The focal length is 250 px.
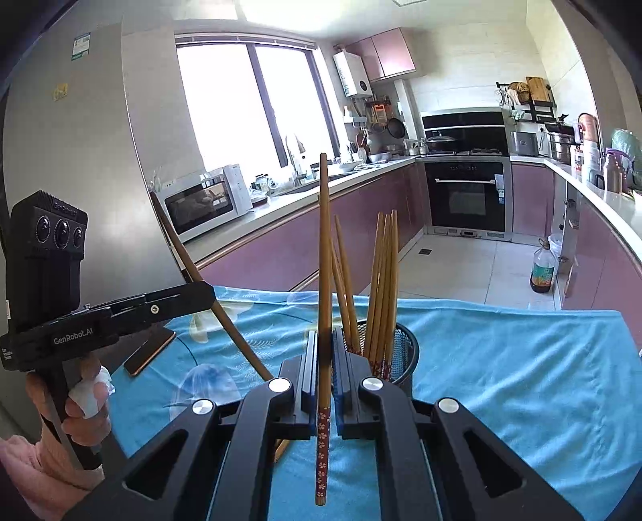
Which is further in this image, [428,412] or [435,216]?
[435,216]

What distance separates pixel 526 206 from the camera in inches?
59.61

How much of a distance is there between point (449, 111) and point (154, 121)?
8.468ft

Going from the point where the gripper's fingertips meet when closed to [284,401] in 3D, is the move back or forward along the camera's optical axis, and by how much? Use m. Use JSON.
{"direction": "back", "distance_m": 0.054}

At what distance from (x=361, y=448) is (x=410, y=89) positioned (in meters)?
3.093

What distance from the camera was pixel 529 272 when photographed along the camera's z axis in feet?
4.506

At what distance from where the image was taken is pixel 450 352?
0.912 ft

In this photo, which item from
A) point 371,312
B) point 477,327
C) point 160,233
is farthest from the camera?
point 160,233

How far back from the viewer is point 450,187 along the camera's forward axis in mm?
1959

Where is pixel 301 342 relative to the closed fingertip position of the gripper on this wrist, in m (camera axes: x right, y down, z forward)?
(-0.034, 0.066, 0.249)

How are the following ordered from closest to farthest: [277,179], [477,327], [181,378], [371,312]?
[371,312], [477,327], [181,378], [277,179]

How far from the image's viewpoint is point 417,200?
217.4 centimetres

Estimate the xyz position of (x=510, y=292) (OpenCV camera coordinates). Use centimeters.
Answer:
(125.2, 10.0, 129.1)

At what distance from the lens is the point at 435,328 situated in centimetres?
31.9

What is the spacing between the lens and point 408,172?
6.488 feet

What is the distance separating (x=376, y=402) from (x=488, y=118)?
275.1cm

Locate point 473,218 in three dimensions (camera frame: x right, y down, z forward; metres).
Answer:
(1.418, -0.556, 1.956)

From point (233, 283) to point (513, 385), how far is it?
91.1 centimetres

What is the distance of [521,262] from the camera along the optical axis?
1500 mm

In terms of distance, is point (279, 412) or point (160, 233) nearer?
point (279, 412)

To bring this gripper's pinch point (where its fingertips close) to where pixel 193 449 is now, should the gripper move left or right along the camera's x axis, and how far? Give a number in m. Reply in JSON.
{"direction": "left", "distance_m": 0.036}

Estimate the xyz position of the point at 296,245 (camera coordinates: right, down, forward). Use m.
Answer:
(-0.120, -0.145, 1.125)

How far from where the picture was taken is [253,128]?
1565 mm

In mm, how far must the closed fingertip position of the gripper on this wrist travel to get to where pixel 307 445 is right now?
175

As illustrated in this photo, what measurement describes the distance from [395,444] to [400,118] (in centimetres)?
307.0

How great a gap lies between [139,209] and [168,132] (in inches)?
34.81

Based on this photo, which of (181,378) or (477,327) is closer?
(477,327)
